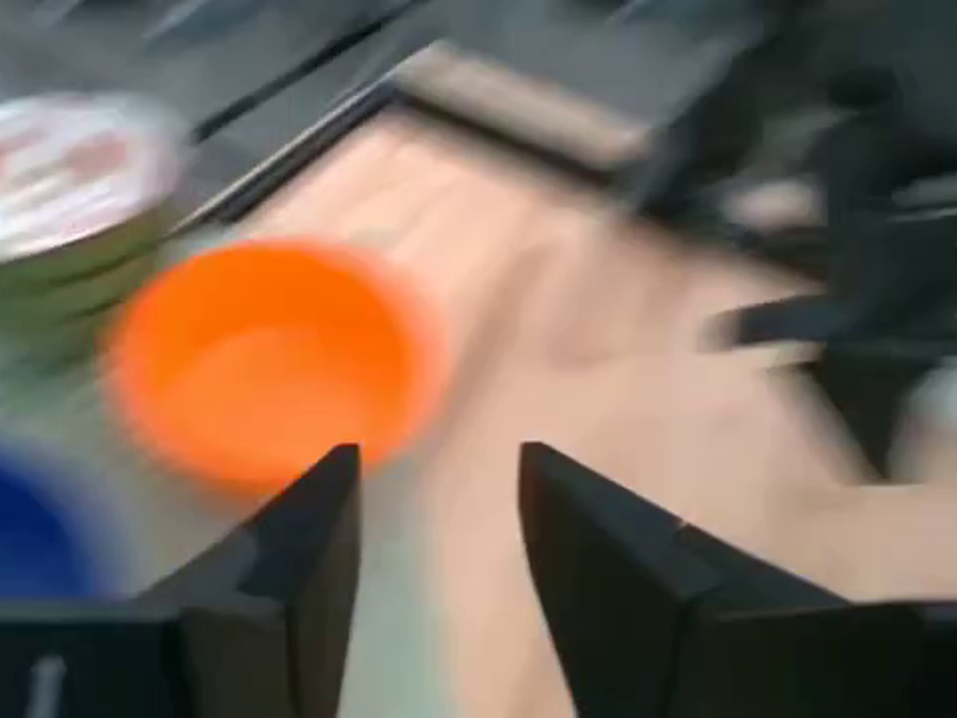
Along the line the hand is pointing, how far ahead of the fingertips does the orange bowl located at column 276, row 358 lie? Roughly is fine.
0.19 m

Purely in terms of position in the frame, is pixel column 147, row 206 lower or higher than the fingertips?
Higher

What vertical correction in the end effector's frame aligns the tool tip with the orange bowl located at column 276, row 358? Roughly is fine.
Down: 0.04 m

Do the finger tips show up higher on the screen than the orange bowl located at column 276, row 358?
No

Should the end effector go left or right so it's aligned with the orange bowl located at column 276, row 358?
Left

